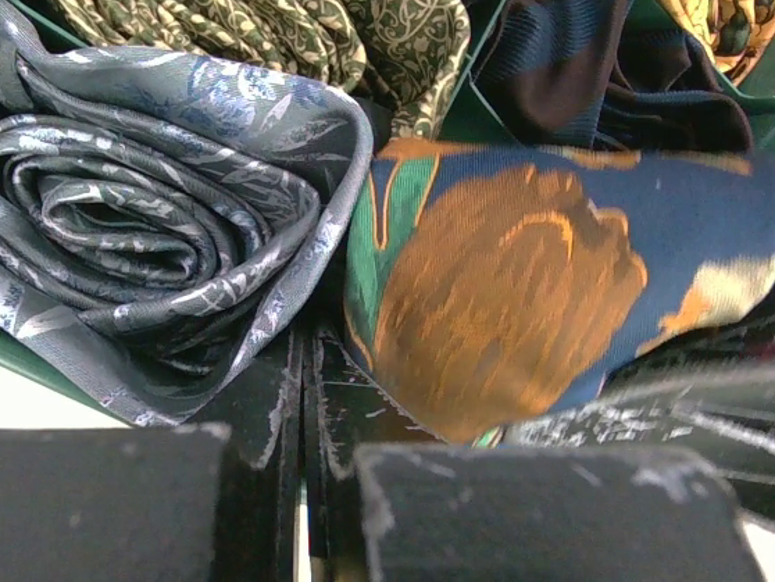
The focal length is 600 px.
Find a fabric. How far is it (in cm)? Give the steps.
Location: (132, 178)
Edge pixels: (65, 375), (156, 48)
Size in pixels = √((156 - 65)² + (375 - 48)²) = 339 px
Real size ≈ 7.0 cm
Depth = focal length · real size / size in pixels = 600 · 7.0 / 339 = 12.4 cm
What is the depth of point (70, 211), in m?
0.13
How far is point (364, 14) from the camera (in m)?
0.15
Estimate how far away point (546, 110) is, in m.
0.18
